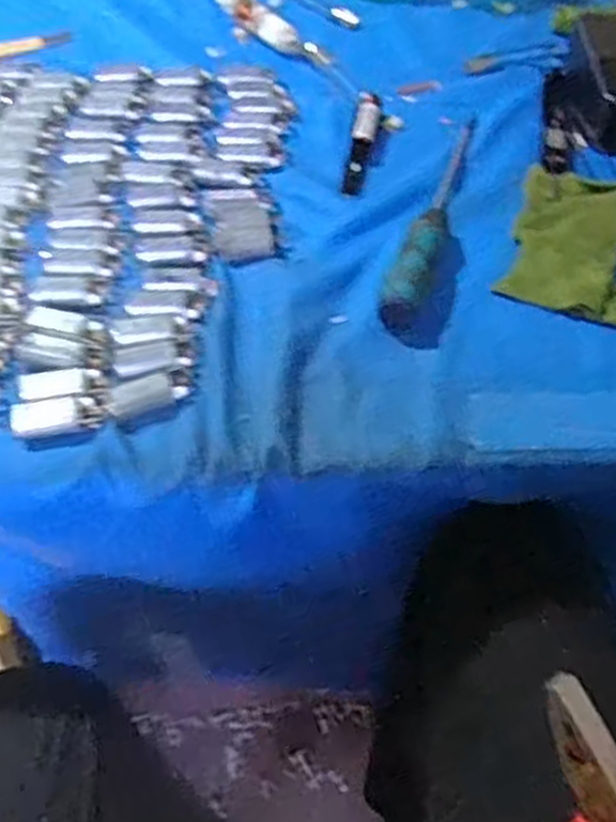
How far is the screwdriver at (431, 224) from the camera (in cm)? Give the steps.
Opposite edges: (475, 120), (378, 317)
True size parallel to the image plane ~ 15.0 cm
Size in the image = sqrt((475 - 378)**2 + (317 - 120)**2) = 220 px
Focal length ~ 830 px
Depth = focal length * true size / size in the image = 830 * 15.0 / 220 = 56.6 cm
